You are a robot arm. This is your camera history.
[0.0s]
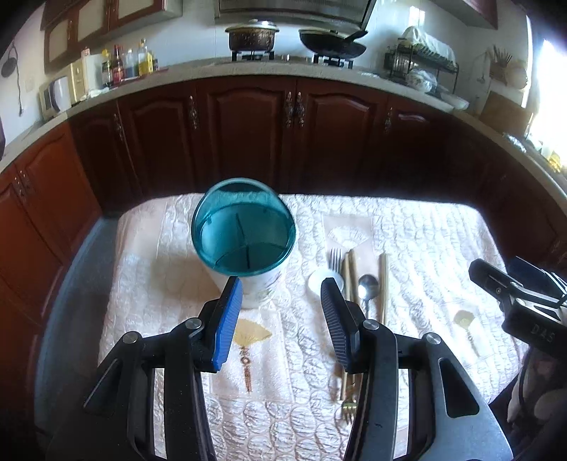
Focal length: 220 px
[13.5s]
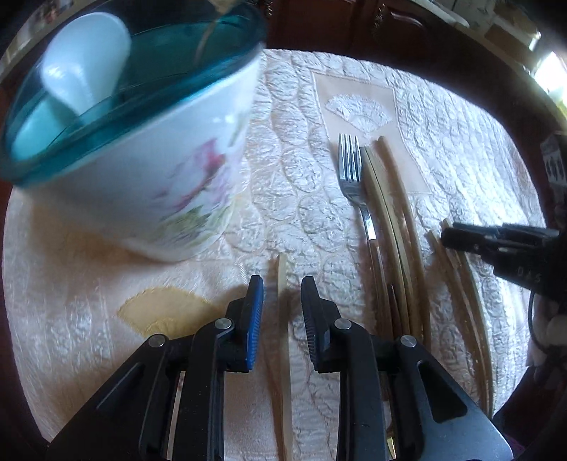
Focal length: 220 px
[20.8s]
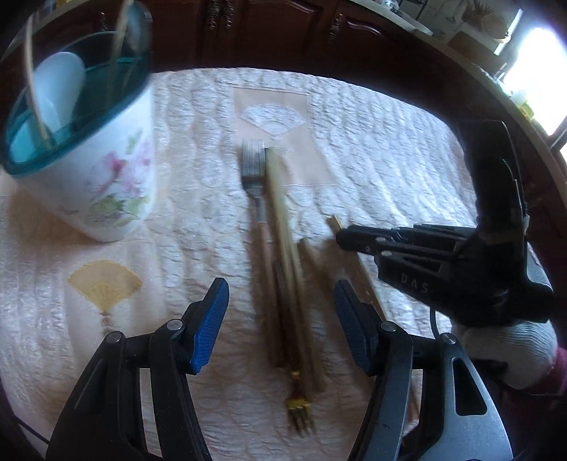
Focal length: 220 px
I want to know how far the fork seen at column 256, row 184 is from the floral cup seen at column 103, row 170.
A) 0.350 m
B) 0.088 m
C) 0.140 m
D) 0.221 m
C
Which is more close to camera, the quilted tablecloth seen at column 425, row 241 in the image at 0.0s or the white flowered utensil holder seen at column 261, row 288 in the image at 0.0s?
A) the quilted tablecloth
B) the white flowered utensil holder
B
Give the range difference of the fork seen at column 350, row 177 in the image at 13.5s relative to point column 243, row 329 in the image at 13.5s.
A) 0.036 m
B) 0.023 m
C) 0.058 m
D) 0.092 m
D
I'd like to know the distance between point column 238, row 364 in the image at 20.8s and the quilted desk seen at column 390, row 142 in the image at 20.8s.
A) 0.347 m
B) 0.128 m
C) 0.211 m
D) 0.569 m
A
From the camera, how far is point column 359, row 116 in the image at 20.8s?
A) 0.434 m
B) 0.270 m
B
